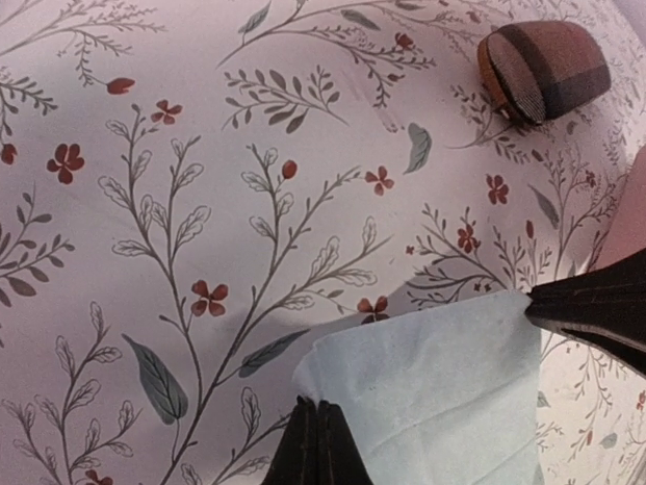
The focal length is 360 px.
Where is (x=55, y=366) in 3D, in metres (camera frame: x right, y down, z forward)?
(-0.097, 0.046, 0.098)

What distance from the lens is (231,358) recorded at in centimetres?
11.8

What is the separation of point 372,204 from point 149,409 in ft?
0.384

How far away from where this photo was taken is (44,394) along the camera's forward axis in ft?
0.310

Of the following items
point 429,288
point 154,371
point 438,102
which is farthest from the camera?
point 438,102

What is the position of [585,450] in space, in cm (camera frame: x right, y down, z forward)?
(17.0, 13.4, 15.9)

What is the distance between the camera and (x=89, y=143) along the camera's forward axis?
116 mm

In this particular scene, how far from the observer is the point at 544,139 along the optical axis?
18.8cm

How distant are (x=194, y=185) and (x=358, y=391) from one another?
0.095 meters

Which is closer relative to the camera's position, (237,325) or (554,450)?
(237,325)

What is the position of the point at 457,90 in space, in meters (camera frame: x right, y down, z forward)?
(0.073, -0.083, 0.172)

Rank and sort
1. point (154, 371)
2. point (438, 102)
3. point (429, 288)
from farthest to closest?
point (438, 102) > point (429, 288) > point (154, 371)

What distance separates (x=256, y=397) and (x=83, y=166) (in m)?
0.109

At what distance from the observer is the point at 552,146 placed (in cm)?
19.0

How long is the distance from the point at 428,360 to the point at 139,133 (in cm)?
14.1

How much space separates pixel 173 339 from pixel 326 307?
57mm

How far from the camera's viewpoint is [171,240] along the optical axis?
11.9 centimetres

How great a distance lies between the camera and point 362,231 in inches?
5.52

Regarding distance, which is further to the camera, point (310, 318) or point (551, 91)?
point (551, 91)

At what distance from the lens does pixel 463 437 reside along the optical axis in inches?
5.06

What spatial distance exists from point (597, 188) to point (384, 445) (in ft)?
0.728

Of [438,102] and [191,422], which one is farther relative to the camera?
[438,102]

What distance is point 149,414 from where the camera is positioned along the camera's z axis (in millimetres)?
105
